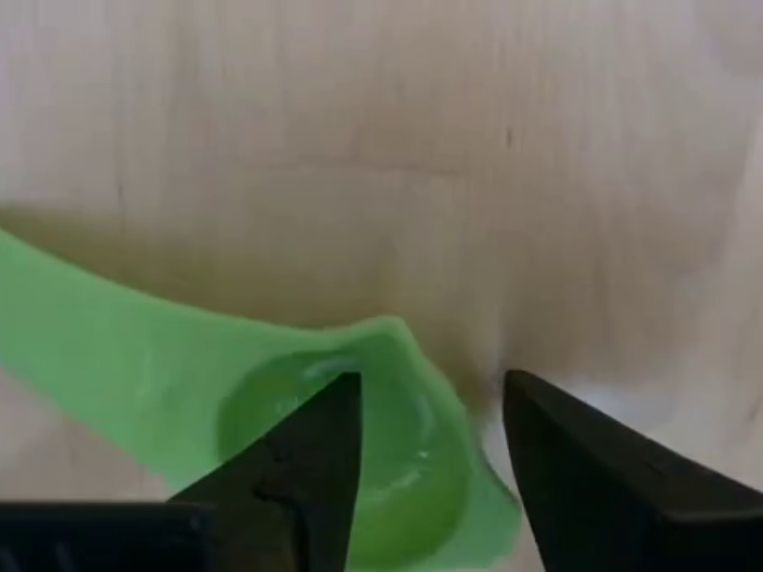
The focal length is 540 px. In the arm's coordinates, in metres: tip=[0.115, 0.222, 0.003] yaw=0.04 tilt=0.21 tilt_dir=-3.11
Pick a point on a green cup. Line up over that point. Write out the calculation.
Green cup: pixel (415, 468)
Going straight down, the gripper lands at: (431, 391)
Offset right in the image ≈ -0.003 m
Offset up in the image ≈ -0.020 m
Image right, in the arm's axes = (cos(yaw), sin(yaw)) = (cos(0.04), sin(0.04)) = (0.999, 0.040)
Image up, in the arm's axes = (-sin(yaw), cos(yaw)) = (-0.040, 0.999)
Move = offset right · image right + offset up · image up = -0.003 · (0.999, 0.040) + (-0.020) · (-0.040, 0.999) = (-0.002, -0.020) m
Goal = tip + move = (0.115, 0.222) + (-0.002, -0.020) = (0.113, 0.202) m
Distance to move = √((-0.002)² + (-0.020)²) = 0.02010 m
Lined up to begin with (within 0.02 m)? 0.02010 ≥ 0.02, so no
